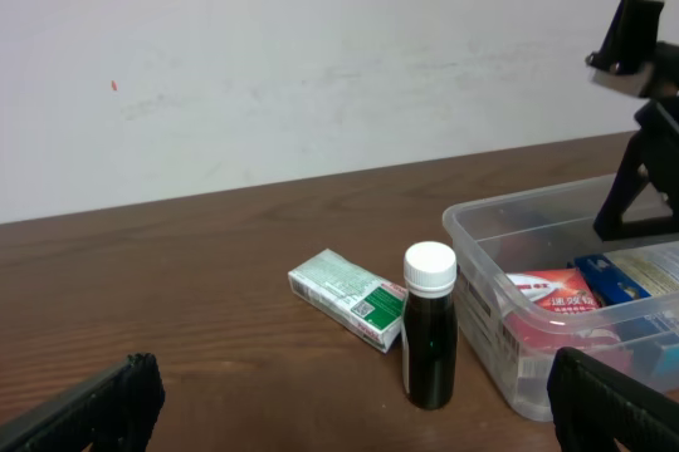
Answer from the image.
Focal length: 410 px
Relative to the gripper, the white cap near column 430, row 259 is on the right.
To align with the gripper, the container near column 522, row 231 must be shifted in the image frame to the left.
